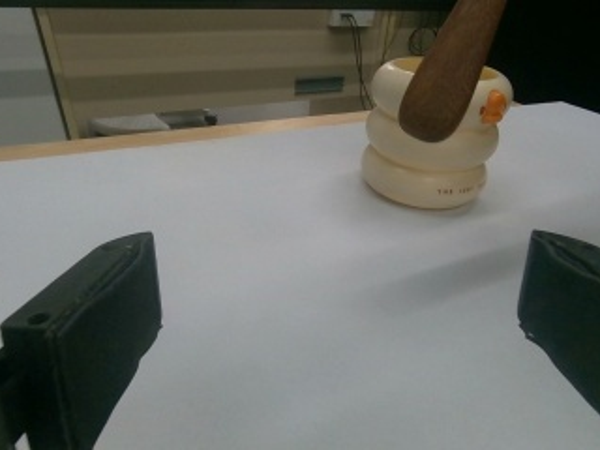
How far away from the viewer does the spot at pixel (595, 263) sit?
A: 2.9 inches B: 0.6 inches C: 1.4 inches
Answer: A
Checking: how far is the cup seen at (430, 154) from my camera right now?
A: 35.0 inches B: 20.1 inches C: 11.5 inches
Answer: C
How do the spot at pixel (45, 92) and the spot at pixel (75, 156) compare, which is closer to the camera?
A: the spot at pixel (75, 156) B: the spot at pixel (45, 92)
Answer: A
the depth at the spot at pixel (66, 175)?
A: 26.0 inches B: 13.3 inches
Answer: B
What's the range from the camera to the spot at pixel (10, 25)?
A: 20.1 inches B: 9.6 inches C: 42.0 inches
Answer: C
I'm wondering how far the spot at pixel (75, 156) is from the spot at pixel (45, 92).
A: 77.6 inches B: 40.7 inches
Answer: B
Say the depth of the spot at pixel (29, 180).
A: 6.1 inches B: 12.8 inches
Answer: B
